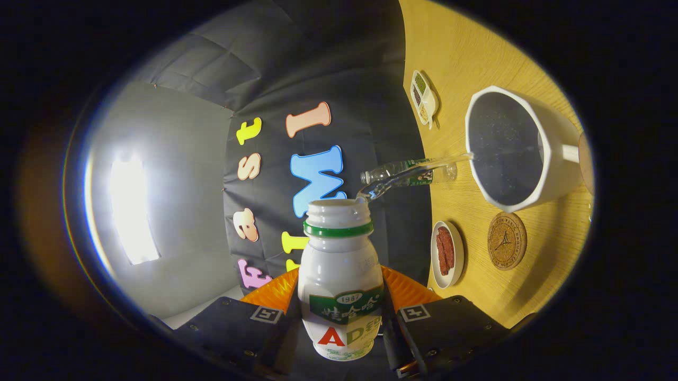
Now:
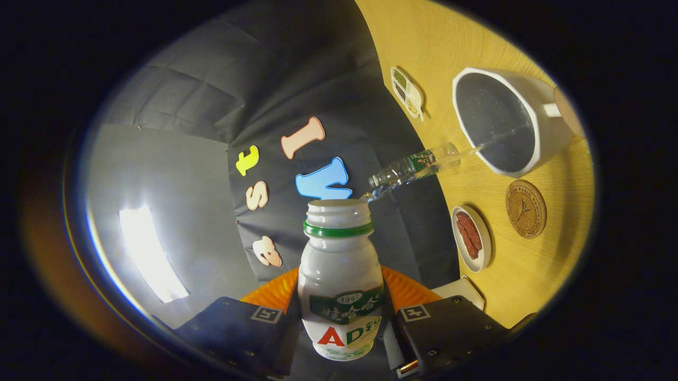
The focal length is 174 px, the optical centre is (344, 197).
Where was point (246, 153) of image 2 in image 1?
[249, 124]
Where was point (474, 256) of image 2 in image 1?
[445, 272]
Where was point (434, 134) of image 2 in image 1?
[437, 145]
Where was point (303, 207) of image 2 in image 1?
[292, 187]
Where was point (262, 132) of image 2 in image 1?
[270, 106]
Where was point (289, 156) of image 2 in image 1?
[290, 135]
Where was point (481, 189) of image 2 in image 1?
[469, 210]
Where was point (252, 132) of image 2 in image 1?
[261, 105]
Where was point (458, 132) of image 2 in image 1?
[462, 149]
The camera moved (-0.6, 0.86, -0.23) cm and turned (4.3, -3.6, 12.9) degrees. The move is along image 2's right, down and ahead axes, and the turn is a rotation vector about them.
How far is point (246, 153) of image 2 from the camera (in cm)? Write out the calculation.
Match in image 1: (249, 124)
Lens distortion: too large to triangulate
Depth by eye ≈ 106.8 cm
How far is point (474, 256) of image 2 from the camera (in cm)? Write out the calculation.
Match in image 1: (445, 272)
Lens distortion: too large to triangulate
Depth by eye ≈ 27.2 cm
